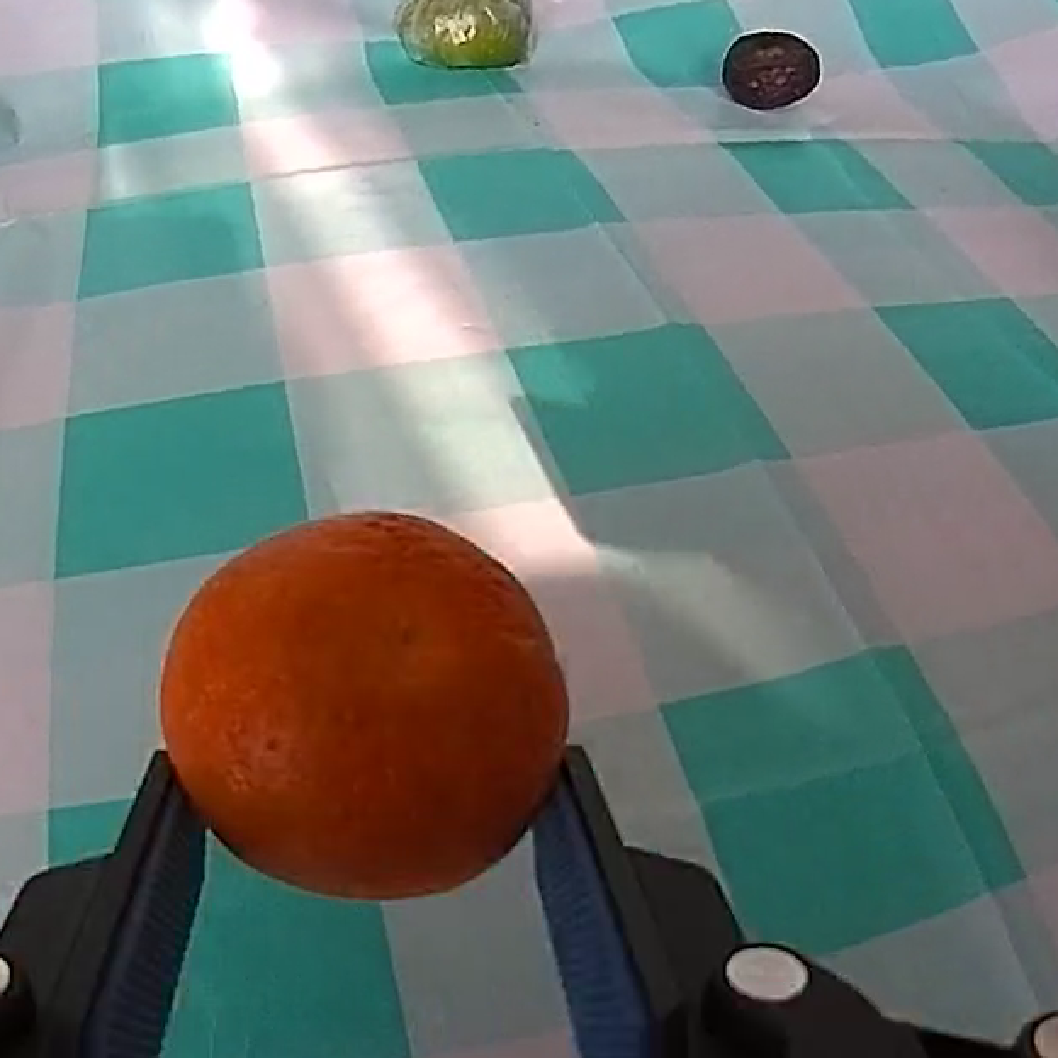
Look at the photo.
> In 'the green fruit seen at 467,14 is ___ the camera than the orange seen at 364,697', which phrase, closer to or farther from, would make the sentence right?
farther from
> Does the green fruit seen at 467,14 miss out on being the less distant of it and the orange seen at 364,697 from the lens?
yes
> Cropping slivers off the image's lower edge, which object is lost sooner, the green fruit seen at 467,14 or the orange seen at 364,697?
the orange
